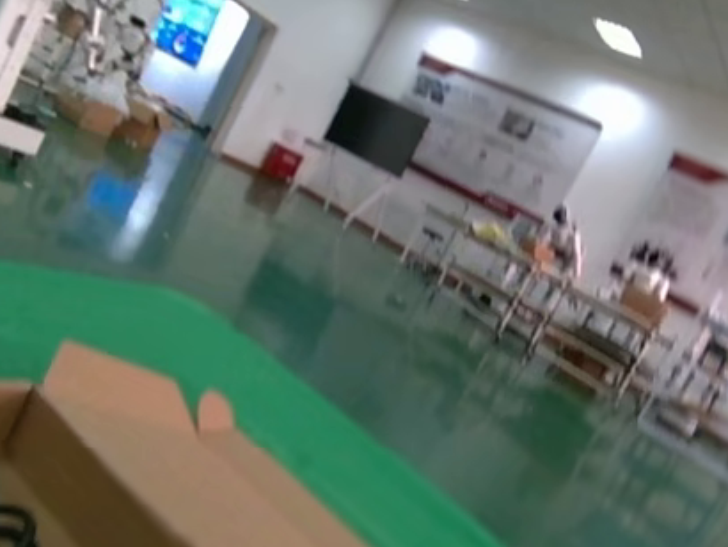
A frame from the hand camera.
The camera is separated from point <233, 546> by 0.44 m.
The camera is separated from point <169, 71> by 7.31 m.
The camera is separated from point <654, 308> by 4.98 m.
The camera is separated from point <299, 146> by 7.63 m.
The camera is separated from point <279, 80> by 7.47 m.
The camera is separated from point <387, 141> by 7.12 m.
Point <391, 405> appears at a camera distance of 3.19 m.
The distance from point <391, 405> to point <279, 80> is 5.10 m.
